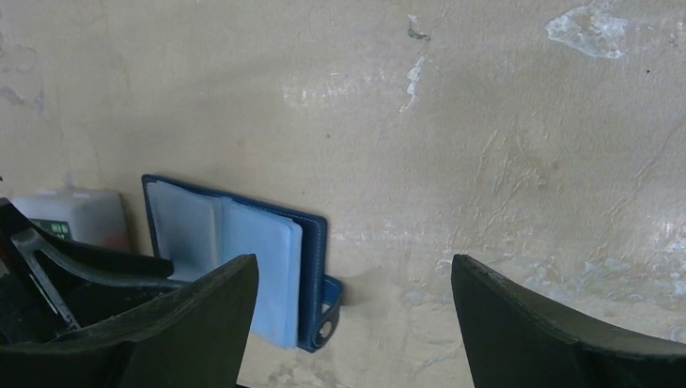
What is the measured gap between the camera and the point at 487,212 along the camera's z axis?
0.21 metres

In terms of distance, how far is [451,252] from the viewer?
9.01 inches

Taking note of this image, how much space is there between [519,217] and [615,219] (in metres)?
0.04

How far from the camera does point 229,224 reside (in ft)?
0.94

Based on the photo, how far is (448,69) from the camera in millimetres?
204

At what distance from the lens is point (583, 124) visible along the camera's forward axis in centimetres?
18.3

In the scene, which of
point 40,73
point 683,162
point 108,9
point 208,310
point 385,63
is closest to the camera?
point 208,310

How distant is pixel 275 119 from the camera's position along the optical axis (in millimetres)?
259

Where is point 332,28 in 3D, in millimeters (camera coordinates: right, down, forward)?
(-6, -92, 226)

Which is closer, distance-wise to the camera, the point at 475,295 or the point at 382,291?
the point at 475,295

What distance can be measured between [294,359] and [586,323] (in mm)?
262

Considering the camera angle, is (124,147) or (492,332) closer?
(492,332)

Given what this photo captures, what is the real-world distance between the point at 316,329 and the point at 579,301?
16.2 centimetres

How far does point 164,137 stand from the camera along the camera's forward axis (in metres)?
0.31

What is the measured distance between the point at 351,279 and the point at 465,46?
0.506 ft

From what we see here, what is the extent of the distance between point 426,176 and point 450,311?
0.271 feet

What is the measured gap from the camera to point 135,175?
33.2 cm

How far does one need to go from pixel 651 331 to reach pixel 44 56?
0.47 meters

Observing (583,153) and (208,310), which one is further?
(583,153)

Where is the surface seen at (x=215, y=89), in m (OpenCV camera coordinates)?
(-0.084, -0.069, 0.274)

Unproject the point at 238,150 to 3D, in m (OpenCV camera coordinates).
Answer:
(-0.070, -0.029, 0.278)

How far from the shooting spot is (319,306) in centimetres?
27.5

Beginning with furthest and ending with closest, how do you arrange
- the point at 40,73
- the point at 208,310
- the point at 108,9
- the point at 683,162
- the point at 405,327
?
the point at 40,73, the point at 108,9, the point at 405,327, the point at 683,162, the point at 208,310
